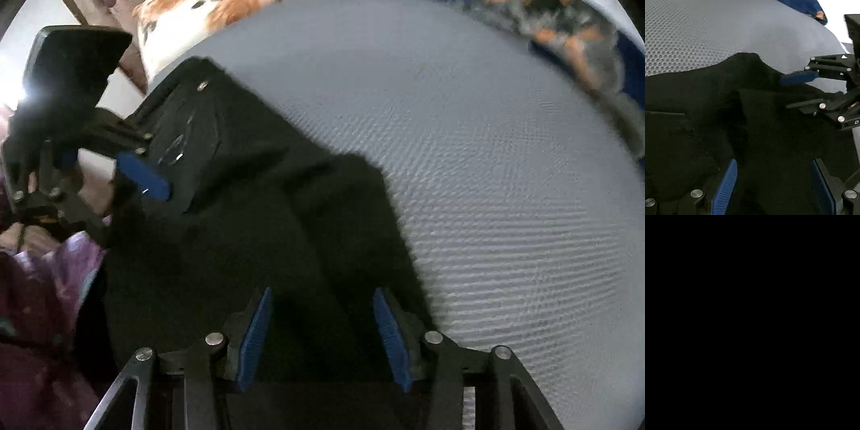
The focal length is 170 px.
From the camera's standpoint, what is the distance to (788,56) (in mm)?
320

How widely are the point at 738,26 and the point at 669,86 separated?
18.1 cm

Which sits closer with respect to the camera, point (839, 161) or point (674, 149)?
point (674, 149)

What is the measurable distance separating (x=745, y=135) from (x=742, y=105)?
3.2 cm

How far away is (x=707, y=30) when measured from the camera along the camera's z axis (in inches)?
8.78

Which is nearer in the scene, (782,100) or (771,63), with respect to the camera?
(782,100)

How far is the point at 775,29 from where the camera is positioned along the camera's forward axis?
1.091 ft

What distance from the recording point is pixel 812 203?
18.4 centimetres

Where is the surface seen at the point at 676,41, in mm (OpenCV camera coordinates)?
(-99, -85, 187)

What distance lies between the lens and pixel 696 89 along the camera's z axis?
155 mm

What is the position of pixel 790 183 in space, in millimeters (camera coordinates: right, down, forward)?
(45, 92, 183)

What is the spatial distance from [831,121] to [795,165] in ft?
0.24

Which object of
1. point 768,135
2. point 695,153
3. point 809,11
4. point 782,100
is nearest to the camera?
point 695,153

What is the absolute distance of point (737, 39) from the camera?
0.827 ft

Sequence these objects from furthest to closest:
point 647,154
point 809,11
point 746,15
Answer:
point 809,11 > point 746,15 > point 647,154

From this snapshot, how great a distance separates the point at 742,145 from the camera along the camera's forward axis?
0.546 feet

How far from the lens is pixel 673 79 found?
14.7cm

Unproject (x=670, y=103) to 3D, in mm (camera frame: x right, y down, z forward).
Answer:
(-72, -5, 134)

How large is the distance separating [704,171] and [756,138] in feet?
0.23

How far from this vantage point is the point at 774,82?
9.16 inches

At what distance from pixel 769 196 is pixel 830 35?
67.0cm

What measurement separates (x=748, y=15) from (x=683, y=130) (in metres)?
0.27

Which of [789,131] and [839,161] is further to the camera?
[839,161]
